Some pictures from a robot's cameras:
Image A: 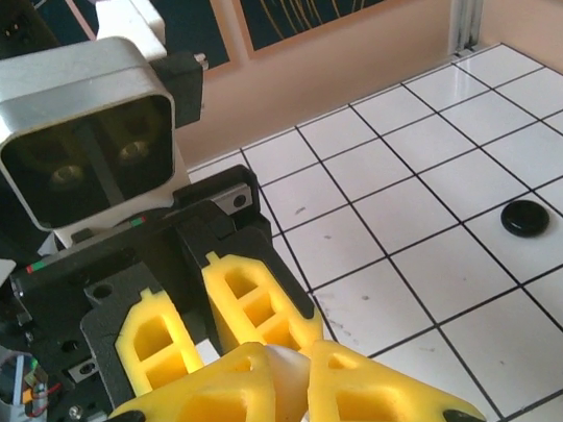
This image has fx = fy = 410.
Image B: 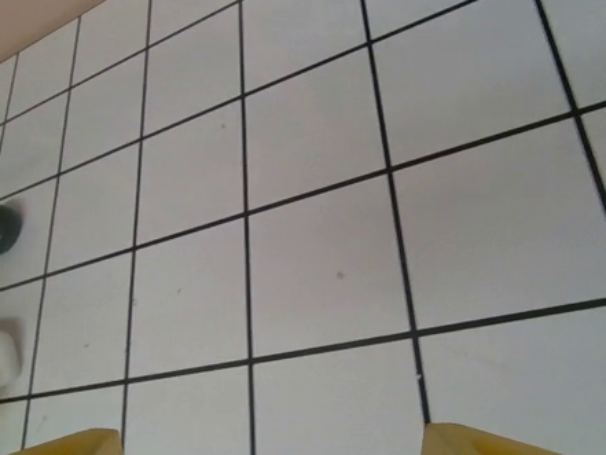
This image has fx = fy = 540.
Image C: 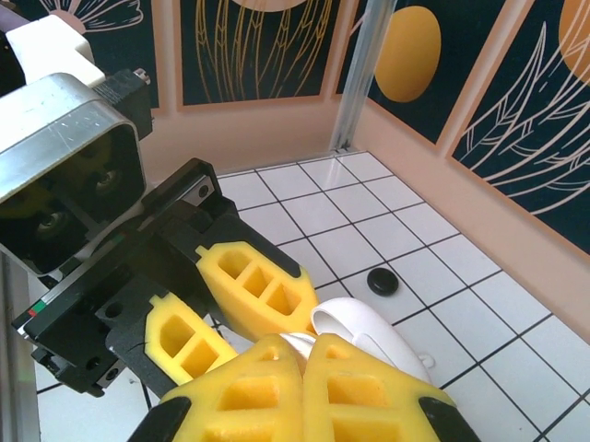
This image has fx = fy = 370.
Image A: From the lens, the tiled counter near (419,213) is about 52.0 centimeters away.
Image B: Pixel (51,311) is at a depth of 42.0 centimeters.
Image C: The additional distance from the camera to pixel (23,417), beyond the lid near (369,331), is 25.5 centimeters.
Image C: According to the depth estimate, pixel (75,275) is 13.0 centimeters from the camera.
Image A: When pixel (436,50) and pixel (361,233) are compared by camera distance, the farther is pixel (436,50).
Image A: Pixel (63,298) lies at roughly 13.6 centimeters from the camera.
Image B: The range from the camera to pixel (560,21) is 31.7 centimeters.
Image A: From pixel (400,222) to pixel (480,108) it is 25.3 centimeters.
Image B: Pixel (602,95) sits 29.1 centimeters from the camera.
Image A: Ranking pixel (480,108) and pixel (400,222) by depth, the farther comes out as pixel (480,108).
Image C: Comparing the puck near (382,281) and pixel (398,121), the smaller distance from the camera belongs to the puck near (382,281).
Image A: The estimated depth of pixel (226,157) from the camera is 68.5 centimeters.
